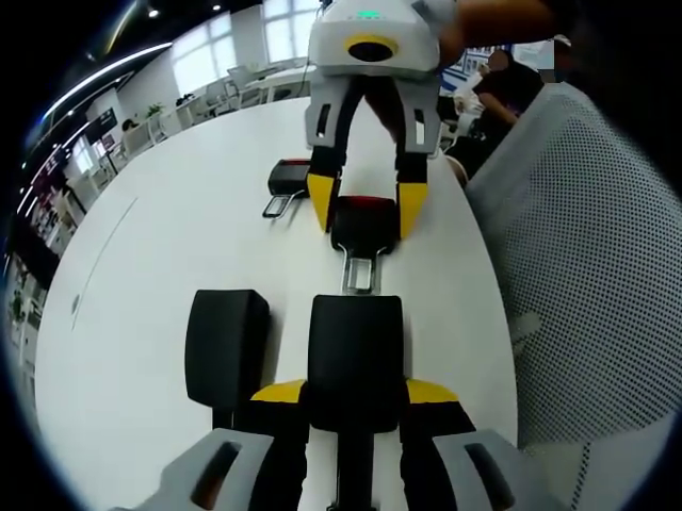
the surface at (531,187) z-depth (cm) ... 15
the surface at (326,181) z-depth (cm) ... 17
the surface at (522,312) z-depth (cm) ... 16
